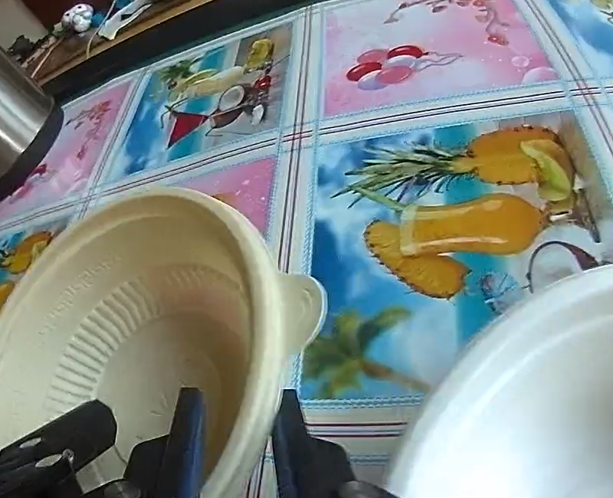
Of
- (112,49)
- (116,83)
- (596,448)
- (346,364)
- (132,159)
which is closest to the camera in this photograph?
(596,448)

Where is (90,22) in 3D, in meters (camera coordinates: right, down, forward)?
(-0.964, -1.098, 1.880)

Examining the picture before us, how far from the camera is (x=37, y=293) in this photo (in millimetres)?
169

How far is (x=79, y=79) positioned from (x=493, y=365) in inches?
17.71

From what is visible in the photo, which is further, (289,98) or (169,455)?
(289,98)

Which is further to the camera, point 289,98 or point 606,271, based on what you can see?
point 289,98

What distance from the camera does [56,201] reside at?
11.68 inches

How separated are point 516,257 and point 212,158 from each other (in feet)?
0.537

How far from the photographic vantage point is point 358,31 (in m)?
0.273

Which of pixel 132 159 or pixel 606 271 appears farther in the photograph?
pixel 132 159

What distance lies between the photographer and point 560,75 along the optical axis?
19.7 centimetres

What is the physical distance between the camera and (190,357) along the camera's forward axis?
17.2 centimetres

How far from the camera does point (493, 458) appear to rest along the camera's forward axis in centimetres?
9.8

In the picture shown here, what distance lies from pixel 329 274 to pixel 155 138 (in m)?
0.170

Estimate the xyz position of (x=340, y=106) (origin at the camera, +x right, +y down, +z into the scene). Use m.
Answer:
(0.019, -0.073, 0.236)

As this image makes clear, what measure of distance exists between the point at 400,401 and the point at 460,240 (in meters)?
0.063

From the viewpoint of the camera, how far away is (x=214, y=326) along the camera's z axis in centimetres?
17.1

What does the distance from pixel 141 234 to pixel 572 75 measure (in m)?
0.212

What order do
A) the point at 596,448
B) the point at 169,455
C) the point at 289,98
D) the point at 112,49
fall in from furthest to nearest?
the point at 112,49 > the point at 289,98 > the point at 596,448 > the point at 169,455

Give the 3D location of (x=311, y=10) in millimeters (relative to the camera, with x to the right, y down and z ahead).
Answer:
(9, -172, 310)

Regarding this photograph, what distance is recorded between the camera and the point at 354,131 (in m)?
0.222

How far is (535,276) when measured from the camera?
0.150 m

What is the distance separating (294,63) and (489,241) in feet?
0.564
